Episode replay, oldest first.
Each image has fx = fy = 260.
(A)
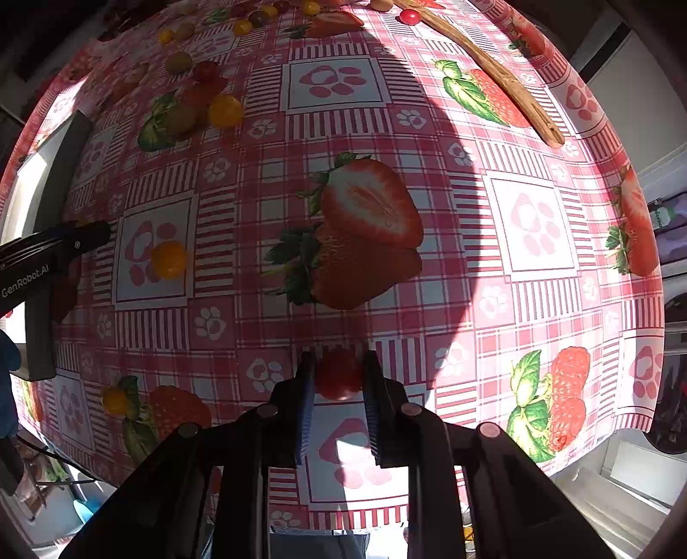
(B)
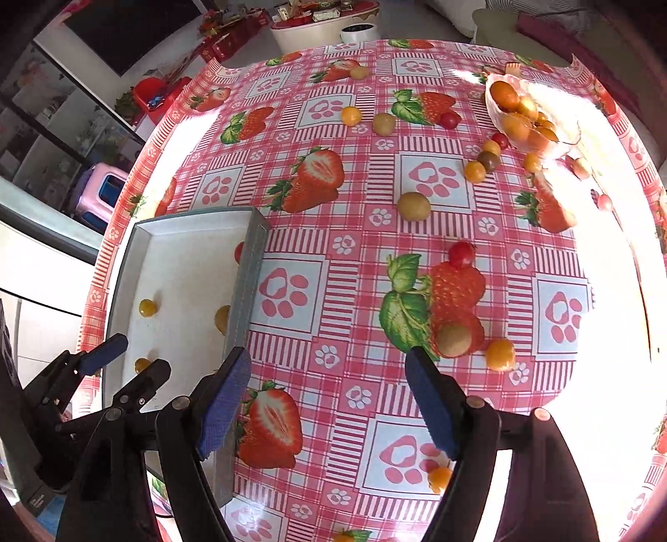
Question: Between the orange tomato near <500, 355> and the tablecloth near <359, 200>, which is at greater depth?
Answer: tablecloth

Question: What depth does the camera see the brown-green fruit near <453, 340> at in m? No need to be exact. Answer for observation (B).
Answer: 0.16

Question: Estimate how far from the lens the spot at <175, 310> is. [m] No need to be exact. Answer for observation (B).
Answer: 0.25

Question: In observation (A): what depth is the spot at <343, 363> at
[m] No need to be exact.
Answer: 0.12

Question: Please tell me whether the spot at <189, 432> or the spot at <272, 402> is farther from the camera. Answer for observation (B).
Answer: spot at <272, 402>

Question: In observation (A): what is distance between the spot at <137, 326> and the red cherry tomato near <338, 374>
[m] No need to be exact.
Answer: 0.13

